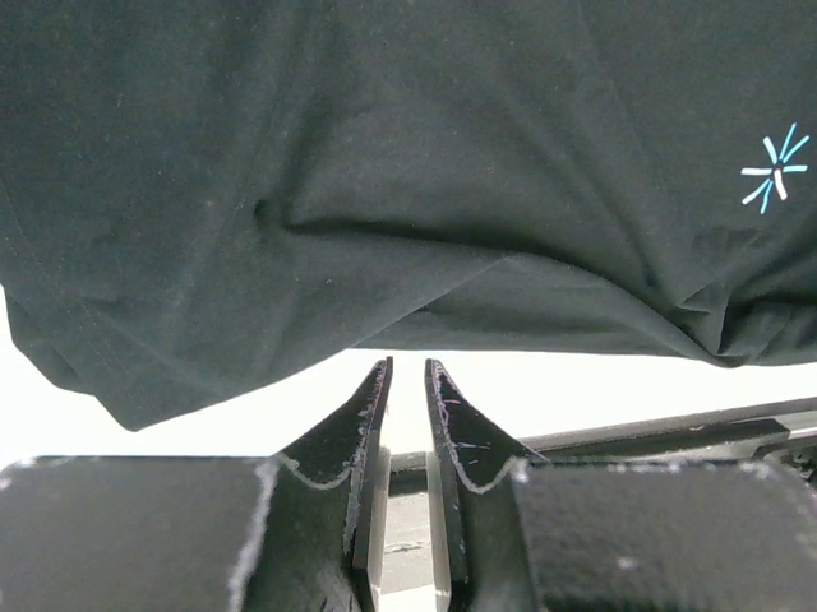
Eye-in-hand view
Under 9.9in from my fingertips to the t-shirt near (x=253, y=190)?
Yes.

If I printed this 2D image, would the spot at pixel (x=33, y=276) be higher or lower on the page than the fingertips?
Higher.

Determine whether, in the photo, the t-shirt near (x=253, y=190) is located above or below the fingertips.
Above.

